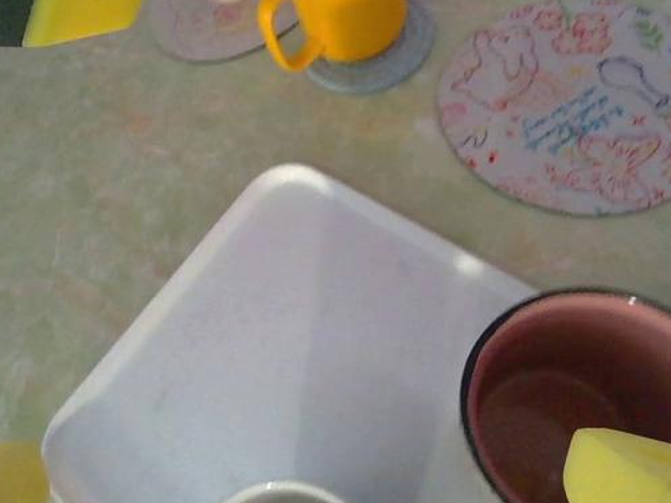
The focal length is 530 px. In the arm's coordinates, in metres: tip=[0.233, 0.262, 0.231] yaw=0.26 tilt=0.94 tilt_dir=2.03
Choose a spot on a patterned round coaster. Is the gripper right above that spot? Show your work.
Patterned round coaster: pixel (580, 105)
Spot straight below the gripper: (415, 501)
Error right in the picture: about 0.138 m
Error up in the picture: about 0.233 m
Picture right, in the arm's axes = (cos(yaw), sin(yaw)) = (cos(0.26), sin(0.26)) = (0.966, 0.257)
Picture up, in the arm's axes = (-sin(yaw), cos(yaw)) = (-0.257, 0.966)
Move = error right * picture right + error up * picture up = 0.138 * (0.966, 0.257) + 0.233 * (-0.257, 0.966) = (0.073, 0.261) m
Goal = tip + move = (0.233, 0.262) + (0.073, 0.261) = (0.306, 0.523) m
Length of the move = sqrt(0.073^2 + 0.261^2) = 0.271 m
Lined up (within 0.02 m)? 0.271 >= 0.02, so no
